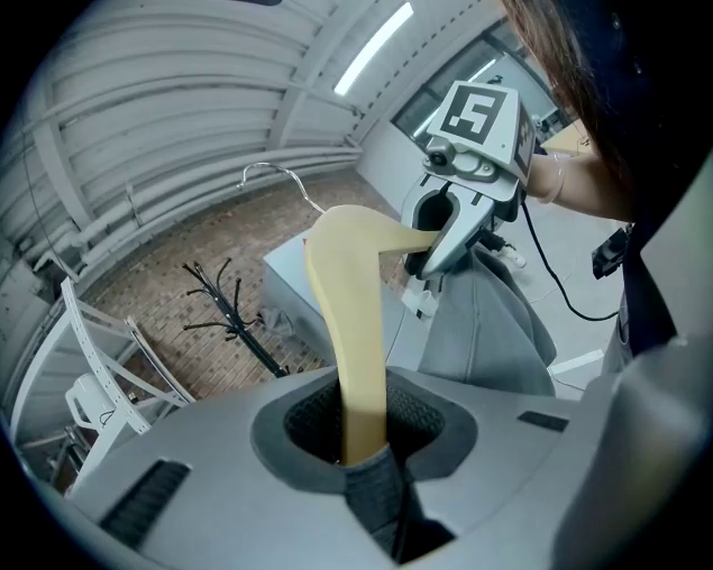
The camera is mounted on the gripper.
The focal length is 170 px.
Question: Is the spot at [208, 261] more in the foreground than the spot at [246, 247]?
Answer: Yes.

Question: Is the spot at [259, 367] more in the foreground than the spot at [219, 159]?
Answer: Yes.

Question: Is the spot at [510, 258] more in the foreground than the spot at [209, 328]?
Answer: No.

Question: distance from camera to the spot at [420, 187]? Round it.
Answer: 17 centimeters.

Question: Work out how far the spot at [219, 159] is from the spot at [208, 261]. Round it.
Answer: 113 centimeters.

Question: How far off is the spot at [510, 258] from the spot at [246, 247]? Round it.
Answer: 240 centimeters.

